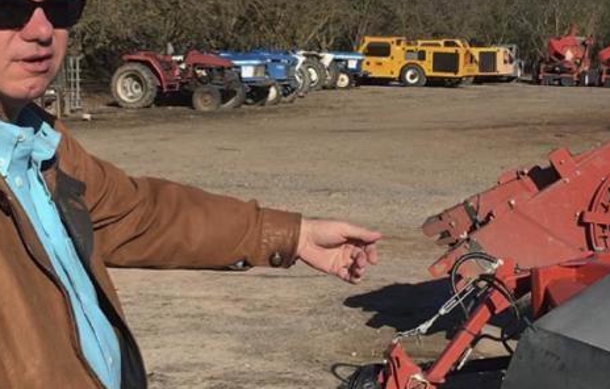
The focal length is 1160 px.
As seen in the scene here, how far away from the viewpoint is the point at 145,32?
32.0m

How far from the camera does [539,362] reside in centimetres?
370

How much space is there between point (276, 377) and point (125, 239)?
384 centimetres

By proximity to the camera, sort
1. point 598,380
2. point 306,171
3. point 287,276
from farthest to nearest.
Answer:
point 306,171, point 287,276, point 598,380

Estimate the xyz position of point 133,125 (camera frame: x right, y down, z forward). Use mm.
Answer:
(-3385, -1374, 23311)

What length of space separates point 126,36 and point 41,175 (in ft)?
94.2

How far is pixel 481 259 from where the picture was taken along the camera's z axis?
16.3ft

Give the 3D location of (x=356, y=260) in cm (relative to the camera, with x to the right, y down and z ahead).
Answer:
(13, 17, 295)

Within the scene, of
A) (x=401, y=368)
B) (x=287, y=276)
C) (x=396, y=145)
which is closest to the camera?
(x=401, y=368)

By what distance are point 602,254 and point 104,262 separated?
8.81 feet

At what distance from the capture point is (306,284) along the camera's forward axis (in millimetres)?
8663

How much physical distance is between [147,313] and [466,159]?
10059 mm

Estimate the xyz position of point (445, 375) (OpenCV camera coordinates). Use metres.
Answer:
(0.55, 0.71, 4.60)

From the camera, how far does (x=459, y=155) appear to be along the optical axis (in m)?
17.8

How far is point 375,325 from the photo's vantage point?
7454 mm

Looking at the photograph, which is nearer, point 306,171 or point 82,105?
point 306,171

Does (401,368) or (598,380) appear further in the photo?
(401,368)

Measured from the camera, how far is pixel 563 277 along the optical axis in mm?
4468

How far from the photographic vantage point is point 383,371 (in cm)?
476

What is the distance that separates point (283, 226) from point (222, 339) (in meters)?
4.47

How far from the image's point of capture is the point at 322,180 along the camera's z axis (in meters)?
14.6

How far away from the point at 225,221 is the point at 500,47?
42.9 m

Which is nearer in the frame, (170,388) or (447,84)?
(170,388)
